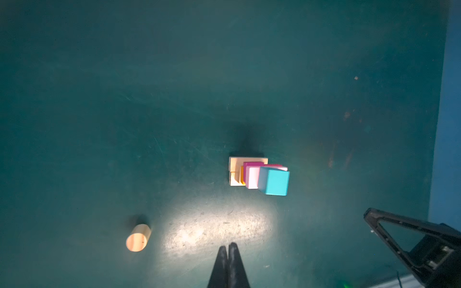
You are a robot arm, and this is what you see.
Which is the far one, the tan cylinder at (138, 237) or the teal cube at (274, 181)?
A: the tan cylinder
B: the teal cube
A: the tan cylinder
gripper aperture needed for the tan cylinder at (138, 237)? A rough figure will do.
1 inch
How far is the teal cube at (274, 181) from the tan cylinder at (138, 237)?
A: 9 inches
B: 5 inches
A: 9 inches
